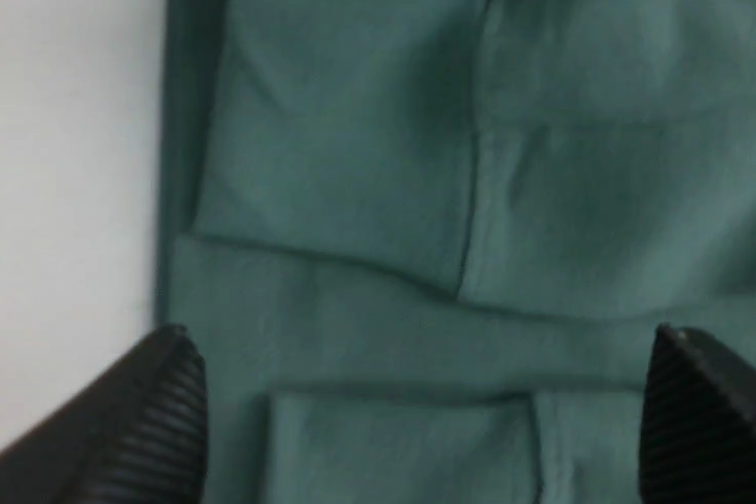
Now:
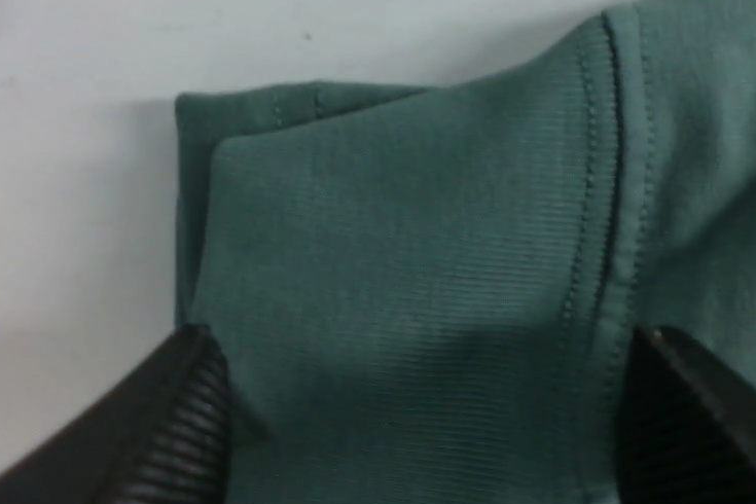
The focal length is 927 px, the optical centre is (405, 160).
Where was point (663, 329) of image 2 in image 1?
on the gripper
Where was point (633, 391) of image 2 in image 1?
on the gripper
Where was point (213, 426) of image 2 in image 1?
on the gripper
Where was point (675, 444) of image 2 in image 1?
on the gripper
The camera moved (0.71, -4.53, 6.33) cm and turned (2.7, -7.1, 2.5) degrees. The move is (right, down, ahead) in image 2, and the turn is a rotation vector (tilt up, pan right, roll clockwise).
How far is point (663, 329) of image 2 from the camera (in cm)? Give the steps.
Same point in image 1: it moves with the camera, so can't triangulate
Estimated depth ≈ 11.4 cm
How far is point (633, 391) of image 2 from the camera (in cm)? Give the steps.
Same point in image 1: it moves with the camera, so can't triangulate
Estimated depth ≈ 11.2 cm
